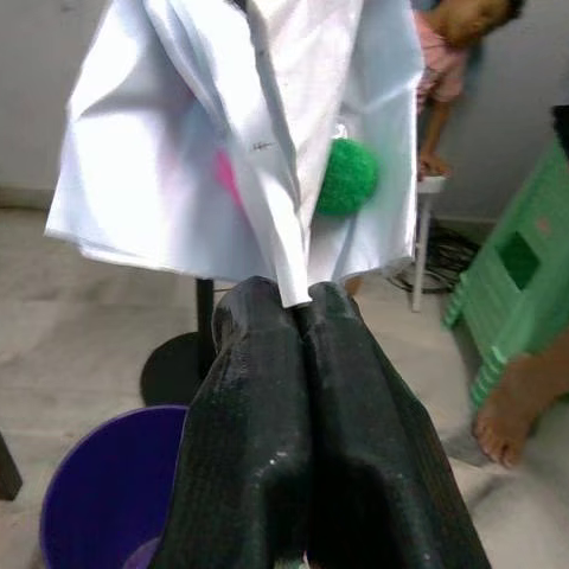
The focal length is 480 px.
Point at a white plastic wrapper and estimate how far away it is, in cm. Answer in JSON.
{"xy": [167, 113], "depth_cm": 13.1}
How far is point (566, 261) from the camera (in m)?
0.881
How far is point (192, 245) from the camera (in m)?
0.129
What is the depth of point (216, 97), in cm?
10.4
